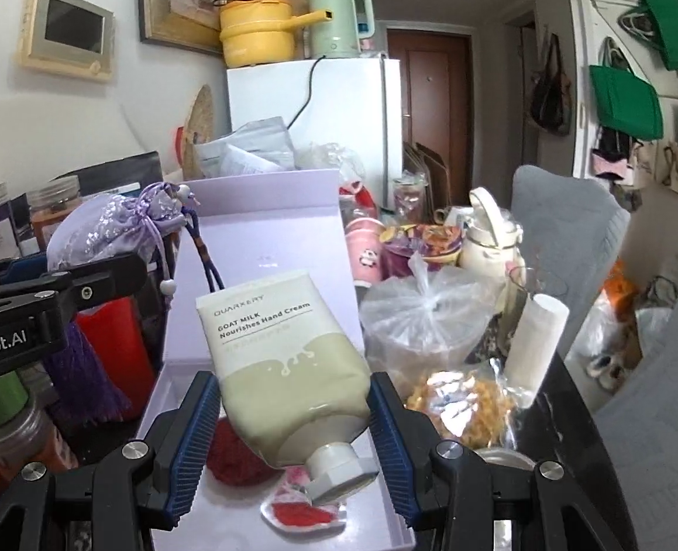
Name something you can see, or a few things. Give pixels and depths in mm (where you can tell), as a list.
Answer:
- white fridge (347, 118): 971 mm
- cream kettle (489, 235): 492 mm
- flat red-and-clear packet (300, 514)
- red fuzzy ball (236, 458): 264 mm
- knotted plastic bag (423, 317): 372 mm
- hand cream tube (282, 359): 117 mm

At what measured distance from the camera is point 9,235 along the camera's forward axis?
263 mm

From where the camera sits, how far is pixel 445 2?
2.310 meters

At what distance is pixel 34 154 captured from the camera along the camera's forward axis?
1.241 ft

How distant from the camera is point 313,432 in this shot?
0.100 metres

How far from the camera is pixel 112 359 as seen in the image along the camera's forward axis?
1.011 ft

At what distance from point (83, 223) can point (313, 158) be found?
65.0 centimetres

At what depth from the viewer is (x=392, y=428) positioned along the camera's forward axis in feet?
0.284

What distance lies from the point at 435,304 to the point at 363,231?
263 millimetres

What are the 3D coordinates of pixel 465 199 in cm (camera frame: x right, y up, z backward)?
(145.7, 85.4, -387.1)

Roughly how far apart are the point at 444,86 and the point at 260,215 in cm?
368.5

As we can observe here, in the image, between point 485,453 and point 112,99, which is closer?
point 485,453

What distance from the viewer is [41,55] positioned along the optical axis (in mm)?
324

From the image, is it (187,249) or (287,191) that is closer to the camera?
(187,249)

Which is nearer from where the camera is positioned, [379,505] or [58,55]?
[379,505]

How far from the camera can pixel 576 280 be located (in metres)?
0.558

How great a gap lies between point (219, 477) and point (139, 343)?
177 millimetres

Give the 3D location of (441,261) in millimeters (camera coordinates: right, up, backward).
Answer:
(148, 20, -507)
